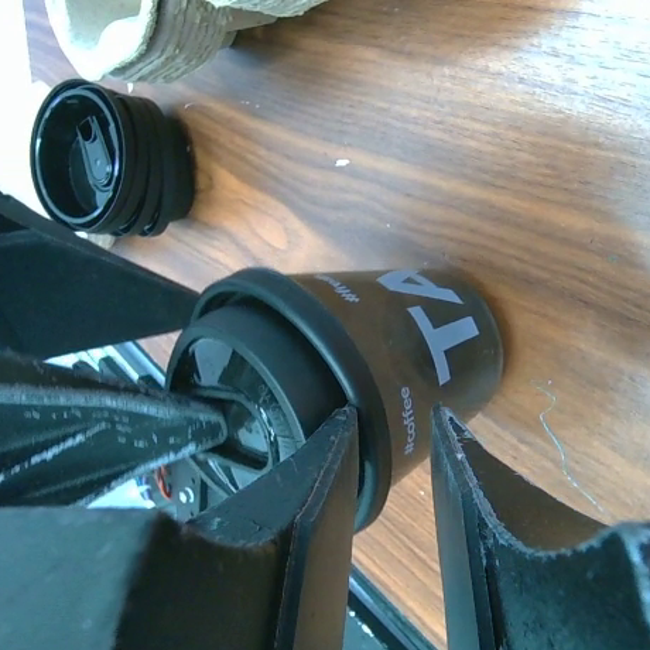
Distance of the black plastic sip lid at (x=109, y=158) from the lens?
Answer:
343 mm
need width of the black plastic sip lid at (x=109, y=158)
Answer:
104 mm
